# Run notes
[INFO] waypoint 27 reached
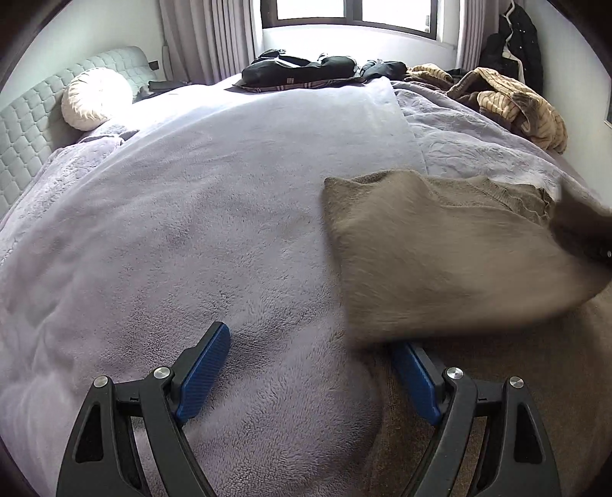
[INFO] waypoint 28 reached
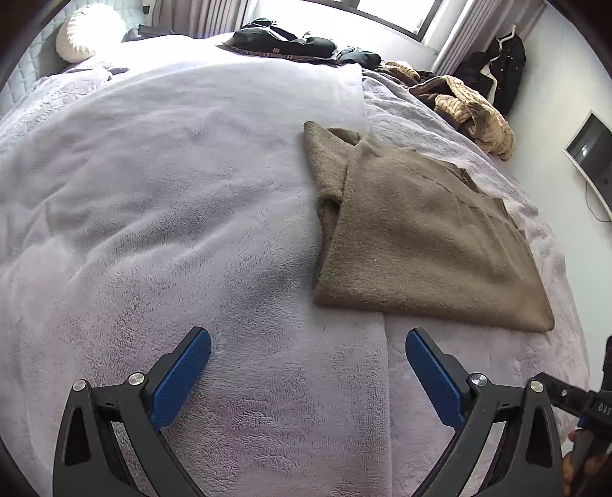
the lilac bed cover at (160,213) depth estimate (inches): 5.8
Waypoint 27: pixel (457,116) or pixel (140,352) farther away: pixel (457,116)
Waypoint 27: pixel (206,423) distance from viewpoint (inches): 3.4
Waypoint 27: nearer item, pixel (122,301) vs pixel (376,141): pixel (122,301)
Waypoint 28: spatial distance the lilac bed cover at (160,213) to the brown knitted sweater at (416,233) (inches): 8.8
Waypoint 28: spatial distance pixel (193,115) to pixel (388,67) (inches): 36.9
